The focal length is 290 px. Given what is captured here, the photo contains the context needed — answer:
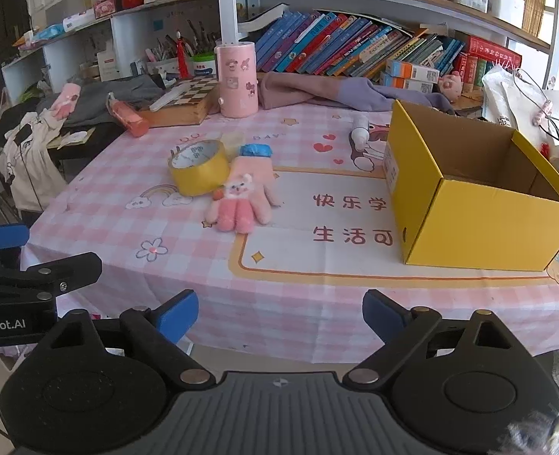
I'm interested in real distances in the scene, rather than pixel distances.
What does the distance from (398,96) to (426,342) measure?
70.0 centimetres

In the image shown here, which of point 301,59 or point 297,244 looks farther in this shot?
point 301,59

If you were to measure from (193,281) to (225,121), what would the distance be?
1.301 ft

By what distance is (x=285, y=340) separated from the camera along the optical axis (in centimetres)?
33.0

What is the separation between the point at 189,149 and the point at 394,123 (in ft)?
0.987

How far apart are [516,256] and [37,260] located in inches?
26.62

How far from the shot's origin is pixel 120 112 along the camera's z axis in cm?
51.9

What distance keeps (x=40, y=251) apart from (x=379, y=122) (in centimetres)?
67.9

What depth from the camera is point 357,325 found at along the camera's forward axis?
0.280 meters

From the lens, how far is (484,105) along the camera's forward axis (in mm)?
472

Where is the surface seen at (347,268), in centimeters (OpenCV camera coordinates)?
(7.1, 4.2, 29.3)

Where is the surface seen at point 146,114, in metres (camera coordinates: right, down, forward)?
(-0.283, -0.241, 0.533)

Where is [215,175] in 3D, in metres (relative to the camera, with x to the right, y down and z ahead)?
(-0.084, -0.068, 0.368)

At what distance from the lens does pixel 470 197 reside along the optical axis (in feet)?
0.713

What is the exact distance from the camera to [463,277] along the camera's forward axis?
0.903 ft

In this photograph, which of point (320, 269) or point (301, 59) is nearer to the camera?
point (320, 269)

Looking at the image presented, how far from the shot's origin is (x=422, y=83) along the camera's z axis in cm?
61.9

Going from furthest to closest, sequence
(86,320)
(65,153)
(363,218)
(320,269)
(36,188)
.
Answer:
(36,188) → (65,153) → (363,218) → (320,269) → (86,320)

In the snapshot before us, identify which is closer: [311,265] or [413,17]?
[311,265]

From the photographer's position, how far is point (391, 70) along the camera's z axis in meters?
0.610

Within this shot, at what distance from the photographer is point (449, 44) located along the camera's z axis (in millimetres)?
575

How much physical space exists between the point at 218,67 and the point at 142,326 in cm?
55.8

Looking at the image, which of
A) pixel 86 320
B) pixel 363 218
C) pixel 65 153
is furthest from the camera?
pixel 65 153
